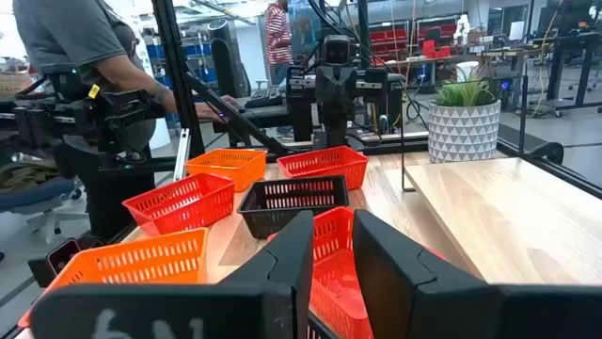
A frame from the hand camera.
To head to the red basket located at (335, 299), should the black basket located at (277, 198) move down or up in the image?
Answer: Down.
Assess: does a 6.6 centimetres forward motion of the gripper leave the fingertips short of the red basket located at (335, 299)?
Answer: Yep.
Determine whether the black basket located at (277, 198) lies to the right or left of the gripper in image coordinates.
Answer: Left.
